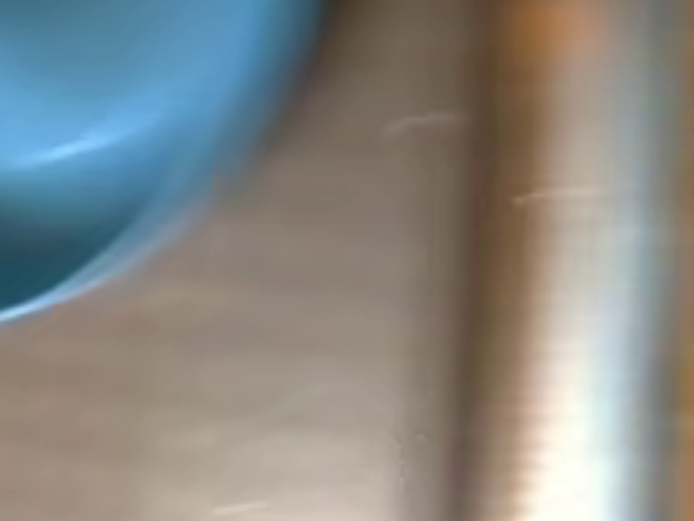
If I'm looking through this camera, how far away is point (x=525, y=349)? 10.6 in, roughly.
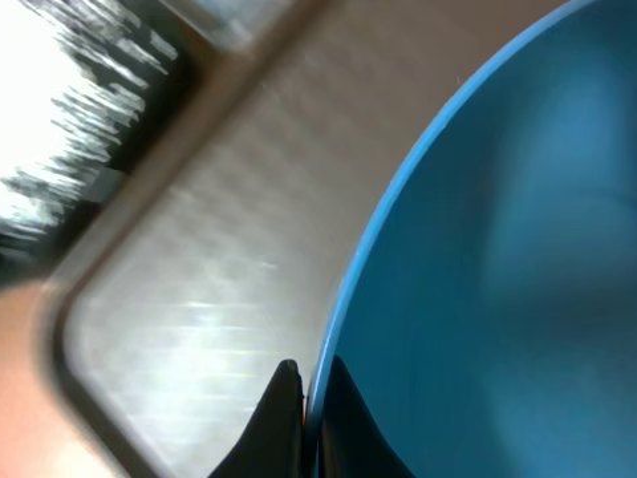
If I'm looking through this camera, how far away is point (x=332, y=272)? 8.6 in, roughly.
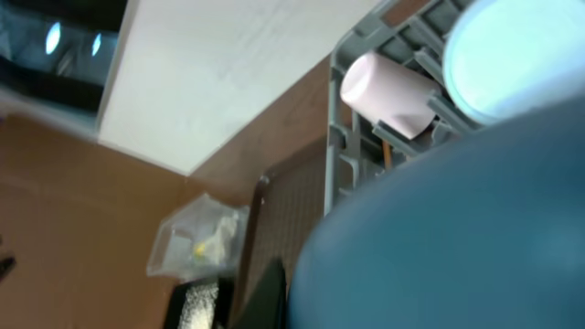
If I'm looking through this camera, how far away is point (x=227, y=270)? 23.1 in, roughly.
